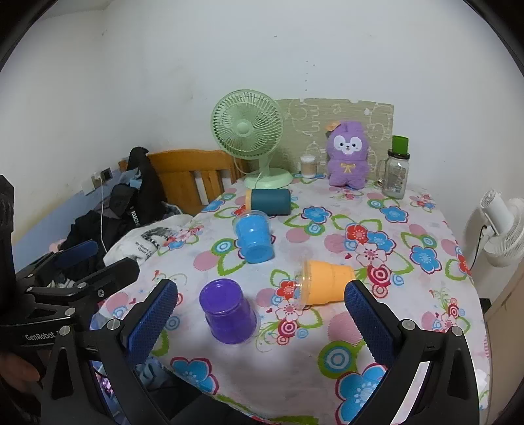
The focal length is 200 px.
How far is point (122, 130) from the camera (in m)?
0.995
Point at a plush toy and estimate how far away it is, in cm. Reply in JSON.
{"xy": [348, 167], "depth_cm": 56.5}
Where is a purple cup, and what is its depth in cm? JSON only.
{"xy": [230, 314], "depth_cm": 21.0}
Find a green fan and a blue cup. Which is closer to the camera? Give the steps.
Green fan: pixel (246, 118), depth ≈ 50.2 cm
Blue cup: pixel (252, 225), depth ≈ 37.5 cm
Comparison: 37.5 < 50.2
Closer: blue cup
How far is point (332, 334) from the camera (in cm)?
23.4
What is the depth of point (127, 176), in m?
0.980
